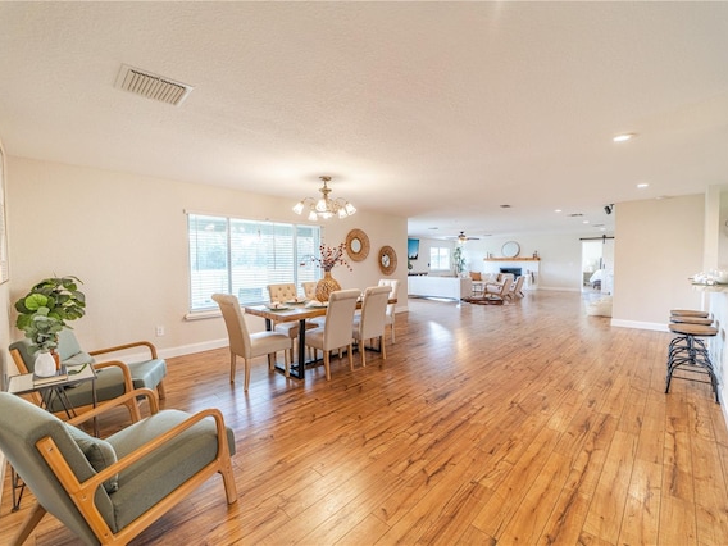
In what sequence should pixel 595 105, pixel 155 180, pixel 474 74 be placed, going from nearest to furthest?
pixel 474 74
pixel 595 105
pixel 155 180

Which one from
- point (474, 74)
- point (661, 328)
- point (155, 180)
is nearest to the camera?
point (474, 74)

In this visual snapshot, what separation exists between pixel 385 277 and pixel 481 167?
164 inches

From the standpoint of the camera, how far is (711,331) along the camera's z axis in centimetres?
274

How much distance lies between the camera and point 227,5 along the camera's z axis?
4.47ft

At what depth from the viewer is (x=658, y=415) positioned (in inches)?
98.2

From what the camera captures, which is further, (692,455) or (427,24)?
(692,455)

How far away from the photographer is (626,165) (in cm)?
350

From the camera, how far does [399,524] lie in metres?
1.54

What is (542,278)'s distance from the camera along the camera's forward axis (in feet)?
41.8

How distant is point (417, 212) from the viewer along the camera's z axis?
6.95 meters

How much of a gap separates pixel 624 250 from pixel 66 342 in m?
7.83

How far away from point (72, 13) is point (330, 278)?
10.0 feet

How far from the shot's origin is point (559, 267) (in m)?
12.3

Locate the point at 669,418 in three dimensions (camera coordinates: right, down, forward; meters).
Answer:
(2.49, 1.18, 2.44)

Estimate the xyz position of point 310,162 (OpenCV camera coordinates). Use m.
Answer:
(-0.57, -1.21, 3.45)

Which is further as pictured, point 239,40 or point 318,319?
point 318,319

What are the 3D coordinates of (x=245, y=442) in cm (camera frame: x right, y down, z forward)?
(-84, 122, 229)

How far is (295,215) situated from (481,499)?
16.0 feet

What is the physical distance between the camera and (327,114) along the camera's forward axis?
2.34 m

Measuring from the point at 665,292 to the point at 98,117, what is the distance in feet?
25.7

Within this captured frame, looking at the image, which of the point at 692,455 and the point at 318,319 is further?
the point at 318,319

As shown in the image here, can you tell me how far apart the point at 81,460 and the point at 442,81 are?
245 centimetres
